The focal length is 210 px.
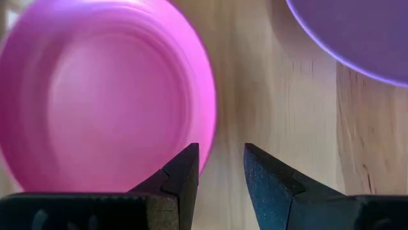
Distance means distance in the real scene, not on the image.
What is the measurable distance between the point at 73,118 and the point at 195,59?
0.120 metres

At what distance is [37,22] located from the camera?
16.5 cm

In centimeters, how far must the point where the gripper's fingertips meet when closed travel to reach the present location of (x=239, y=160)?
5.7

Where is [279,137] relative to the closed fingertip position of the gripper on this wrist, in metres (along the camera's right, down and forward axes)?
(0.046, -0.003, 0.045)

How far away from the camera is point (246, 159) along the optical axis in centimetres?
9.9

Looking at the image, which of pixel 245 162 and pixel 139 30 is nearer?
pixel 245 162

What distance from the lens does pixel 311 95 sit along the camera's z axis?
149 mm

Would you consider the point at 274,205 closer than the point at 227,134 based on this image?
Yes

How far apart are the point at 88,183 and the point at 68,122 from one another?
0.056 meters

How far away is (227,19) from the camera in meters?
0.158

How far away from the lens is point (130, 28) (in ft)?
0.547

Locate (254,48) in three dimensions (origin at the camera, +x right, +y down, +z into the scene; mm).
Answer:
(37, -52, 155)

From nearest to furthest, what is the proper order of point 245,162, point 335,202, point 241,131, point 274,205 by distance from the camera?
point 335,202, point 274,205, point 245,162, point 241,131

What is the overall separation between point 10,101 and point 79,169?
0.080 meters

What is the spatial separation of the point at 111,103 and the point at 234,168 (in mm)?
115

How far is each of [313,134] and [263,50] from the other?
0.072 m

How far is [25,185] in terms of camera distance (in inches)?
6.48

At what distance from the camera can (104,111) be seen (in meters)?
0.176

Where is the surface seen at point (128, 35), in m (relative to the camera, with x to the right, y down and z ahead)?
(-0.063, -0.067, 0.169)

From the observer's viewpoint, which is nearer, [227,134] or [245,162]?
[245,162]

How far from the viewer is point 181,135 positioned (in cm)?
16.5

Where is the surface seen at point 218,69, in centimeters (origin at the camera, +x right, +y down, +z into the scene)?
(1.0, -3.7, 16.1)

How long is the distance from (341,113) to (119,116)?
172 millimetres

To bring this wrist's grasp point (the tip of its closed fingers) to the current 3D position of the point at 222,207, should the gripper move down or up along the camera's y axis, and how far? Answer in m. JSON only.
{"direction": "down", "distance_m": 0.054}

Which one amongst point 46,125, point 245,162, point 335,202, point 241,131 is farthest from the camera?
point 46,125

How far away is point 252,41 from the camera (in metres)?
0.156

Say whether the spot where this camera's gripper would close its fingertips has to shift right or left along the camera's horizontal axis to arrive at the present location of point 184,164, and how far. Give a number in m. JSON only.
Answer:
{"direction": "left", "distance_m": 0.018}
